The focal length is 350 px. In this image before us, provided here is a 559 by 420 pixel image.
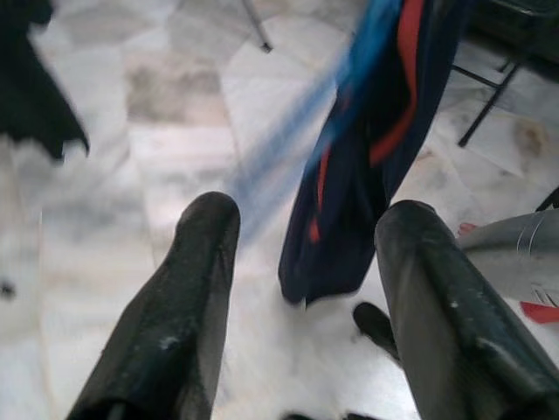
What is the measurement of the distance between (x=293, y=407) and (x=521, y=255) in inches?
22.96

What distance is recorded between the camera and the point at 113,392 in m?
0.079

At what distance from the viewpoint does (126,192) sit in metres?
0.950

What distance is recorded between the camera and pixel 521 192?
1048mm

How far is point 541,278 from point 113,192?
3.088ft

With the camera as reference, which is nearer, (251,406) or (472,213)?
(251,406)

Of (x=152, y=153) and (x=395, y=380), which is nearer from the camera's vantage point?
(x=395, y=380)

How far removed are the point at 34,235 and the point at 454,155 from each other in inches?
47.85

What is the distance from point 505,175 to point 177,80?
1087 millimetres

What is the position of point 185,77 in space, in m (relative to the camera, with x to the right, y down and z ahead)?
(-0.317, -0.453, 1.167)

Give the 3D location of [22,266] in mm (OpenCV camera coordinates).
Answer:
(-629, 130, 847)

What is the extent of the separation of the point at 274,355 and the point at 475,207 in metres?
0.705

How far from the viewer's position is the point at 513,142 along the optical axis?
114.0cm

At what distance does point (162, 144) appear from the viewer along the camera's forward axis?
3.379 ft

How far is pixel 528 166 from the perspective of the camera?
1.099 m

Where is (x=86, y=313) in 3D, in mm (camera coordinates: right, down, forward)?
(-451, 234, 810)

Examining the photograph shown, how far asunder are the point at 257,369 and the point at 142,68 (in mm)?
1015

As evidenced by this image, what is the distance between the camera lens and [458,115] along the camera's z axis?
117.8 cm

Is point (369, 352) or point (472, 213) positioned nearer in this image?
point (369, 352)

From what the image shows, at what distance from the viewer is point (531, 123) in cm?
118.5

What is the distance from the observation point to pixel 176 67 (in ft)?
3.897
